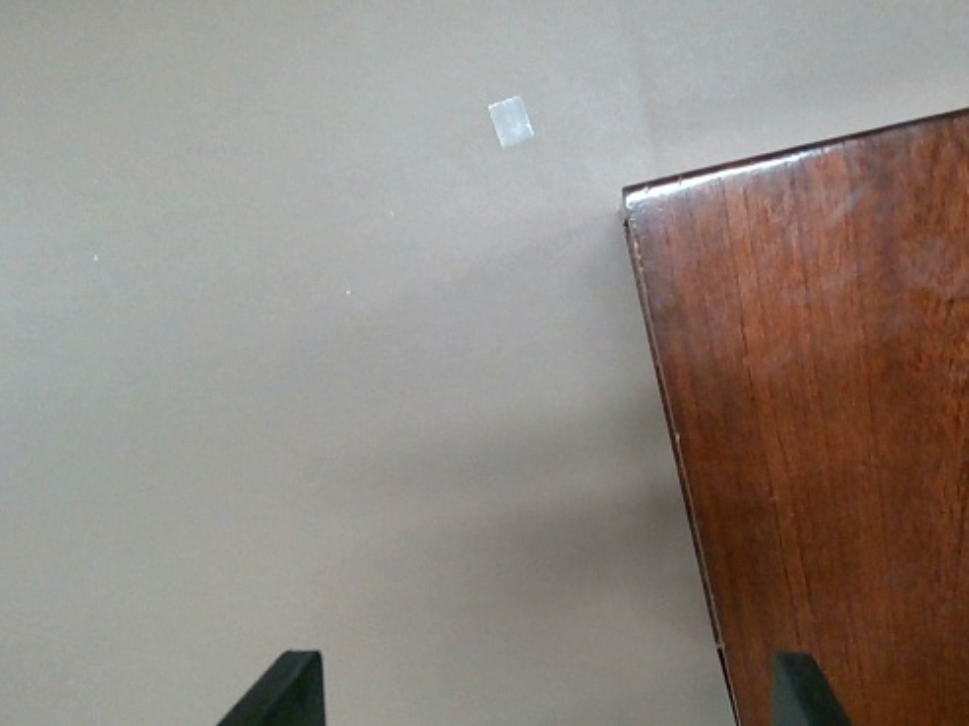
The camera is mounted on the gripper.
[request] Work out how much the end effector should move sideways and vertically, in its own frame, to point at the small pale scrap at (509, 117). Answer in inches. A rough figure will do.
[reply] left: 2 and up: 8
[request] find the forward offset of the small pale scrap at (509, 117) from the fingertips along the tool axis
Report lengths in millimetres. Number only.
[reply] 379
